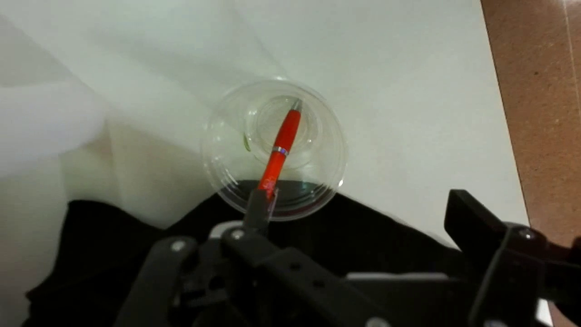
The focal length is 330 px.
The z-distance from the camera to the spot at <96, 164> is 30.9 cm.
Relative to the camera, the spot at <429, 62> sits at a depth of 25.6 cm.
The z-distance from the camera to the spot at <351, 210> is 29.8 cm.
Straight-line distance, the spot at <429, 62> to the spot at <408, 293>: 21.4 cm.
